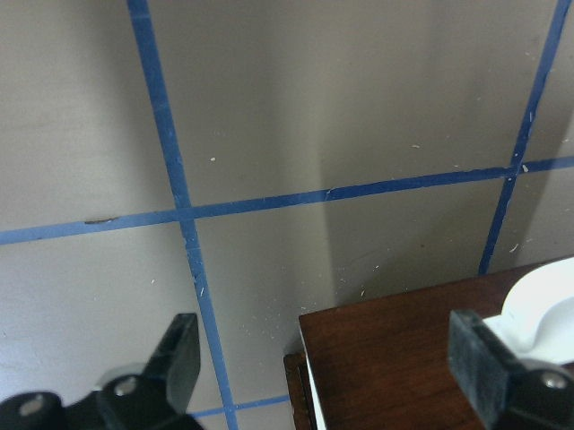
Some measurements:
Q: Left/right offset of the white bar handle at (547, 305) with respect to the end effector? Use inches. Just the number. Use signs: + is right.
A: 4.4
